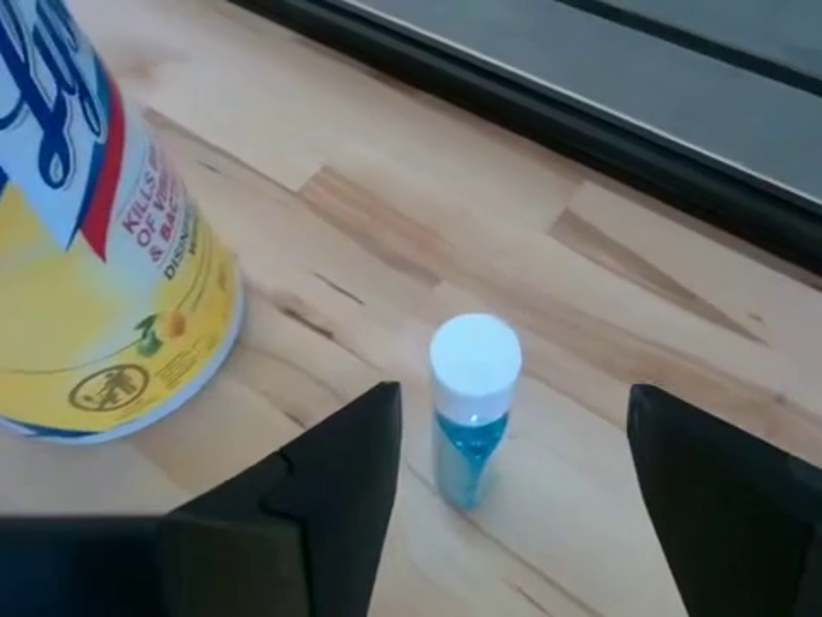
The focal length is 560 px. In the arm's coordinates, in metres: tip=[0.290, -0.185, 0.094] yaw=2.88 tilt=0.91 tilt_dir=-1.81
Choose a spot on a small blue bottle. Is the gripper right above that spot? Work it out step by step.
Small blue bottle: pixel (475, 403)
Where the gripper would land: (502, 516)
Gap right in the image ≈ -0.009 m
Gap up in the image ≈ 0.009 m
Image right, in the arm's axes = (cos(yaw), sin(yaw)) = (cos(2.88), sin(2.88)) = (-0.966, 0.259)
Image up, in the arm's axes = (-sin(yaw), cos(yaw)) = (-0.259, -0.966)
Move = gap right × image right + gap up × image up = -0.009 × (-0.966, 0.259) + 0.009 × (-0.259, -0.966) = (0.006, -0.011) m
Goal = tip + move = (0.290, -0.185) + (0.006, -0.011) = (0.296, -0.196) m
Distance to move = √(0.006² + (-0.011)²) = 0.013 m
Lined up (within 0.02 m)? 0.013 < 0.02, so yes
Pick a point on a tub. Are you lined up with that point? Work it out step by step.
Tub: pixel (62, 257)
Where the gripper would land: (502, 516)
Gap right in the image ≈ -0.118 m
Gap up in the image ≈ 0.047 m
Image right, in the arm's axes = (cos(yaw), sin(yaw)) = (cos(2.88), sin(2.88)) = (-0.966, 0.259)
Image up, in the arm's axes = (-sin(yaw), cos(yaw)) = (-0.259, -0.966)
Move = gap right × image right + gap up × image up = -0.118 × (-0.966, 0.259) + 0.047 × (-0.259, -0.966) = (0.102, -0.076) m
Goal = tip + move = (0.290, -0.185) + (0.102, -0.076) = (0.392, -0.261) m
Distance to move = √(0.102² + (-0.076)²) = 0.127 m
Lined up (within 0.02 m)? 0.127 ≥ 0.02, so no
